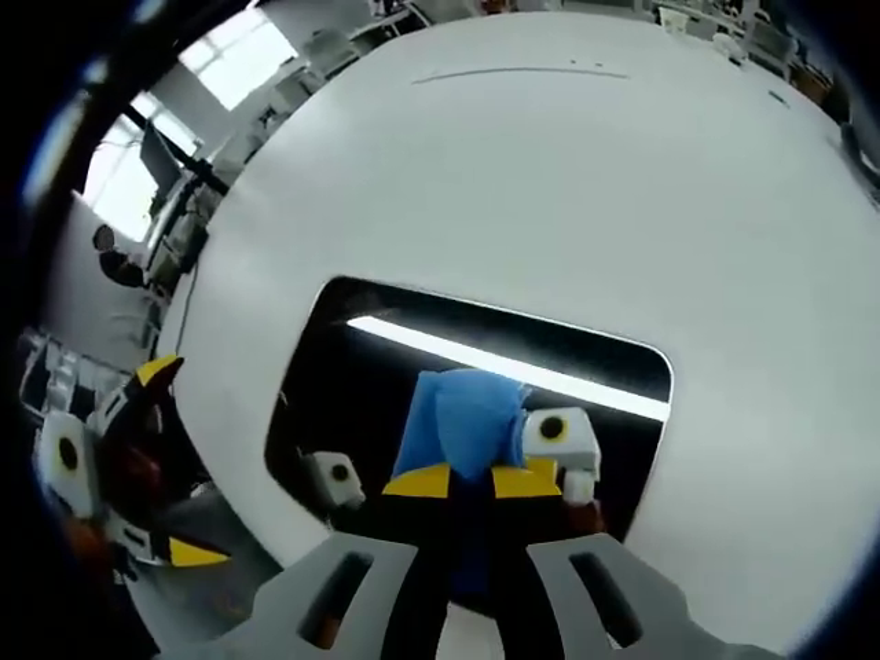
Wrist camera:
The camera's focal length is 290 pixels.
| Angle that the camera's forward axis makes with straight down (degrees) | 29° |
